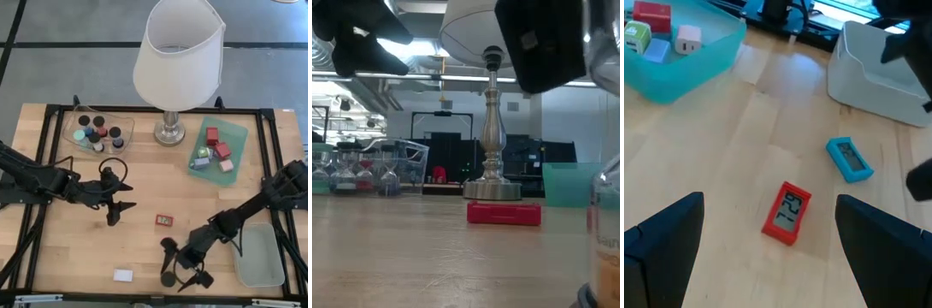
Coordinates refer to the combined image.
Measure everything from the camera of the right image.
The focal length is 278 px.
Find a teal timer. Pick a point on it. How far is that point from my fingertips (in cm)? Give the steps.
Where the fingertips would meet: pixel (768, 205), depth: about 11.0 cm
Teal timer: pixel (847, 159), depth: about 36.1 cm
Forward = object depth - fingertip depth = 36.1 - 11.0 = 25.1 cm
Right of the fingertips: about 12.7 cm
Down from the fingertips: about -1.5 cm
Total distance = sqrt(forward^2 + right^2 + down^2) = sqrt(25.1^2 + 12.7^2 + (-1.5)^2) = 28.2 cm
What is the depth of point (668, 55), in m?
0.384
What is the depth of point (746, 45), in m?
0.512
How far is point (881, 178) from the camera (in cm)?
37.0
